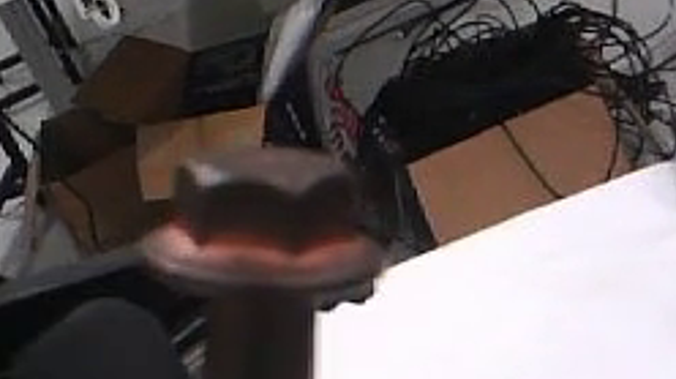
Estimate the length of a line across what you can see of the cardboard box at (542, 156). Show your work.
Real size ≈ 30.0 cm
Opposite edges: (422, 207), (613, 127)
Size in pixels = √((613 - 422)² + (207 - 127)²) = 207 px
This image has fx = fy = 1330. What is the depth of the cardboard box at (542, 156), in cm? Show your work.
Distance from the camera = focal length × real size / size in pixels = 1330 × 30.0 / 207 = 192.8 cm
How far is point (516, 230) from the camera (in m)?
0.68
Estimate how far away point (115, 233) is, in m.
2.33
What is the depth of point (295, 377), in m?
0.11
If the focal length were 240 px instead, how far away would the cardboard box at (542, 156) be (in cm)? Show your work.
Distance from the camera = focal length × real size / size in pixels = 240 × 30.0 / 207 = 34.8 cm
